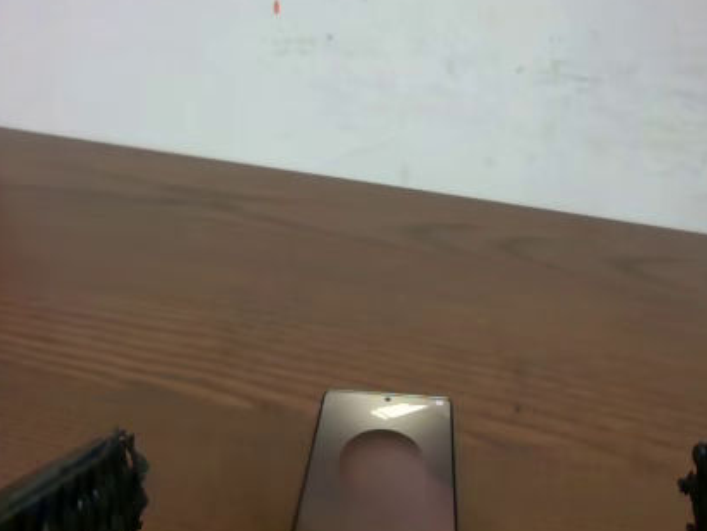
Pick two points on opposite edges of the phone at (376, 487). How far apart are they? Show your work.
Real span ~ 7.7 cm
Edges: (304, 487), (454, 487)
Apparent span = 454 - 304 = 150 px
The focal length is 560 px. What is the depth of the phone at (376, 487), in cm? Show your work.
Distance = focal length * real span / apparent span = 560 * 7.7 / 150 = 28.7 cm
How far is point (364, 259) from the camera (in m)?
0.48
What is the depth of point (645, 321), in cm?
45.1
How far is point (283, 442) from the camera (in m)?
0.30
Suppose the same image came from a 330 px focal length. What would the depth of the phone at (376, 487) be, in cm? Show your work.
Distance = focal length * real span / apparent span = 330 * 7.7 / 150 = 16.9 cm
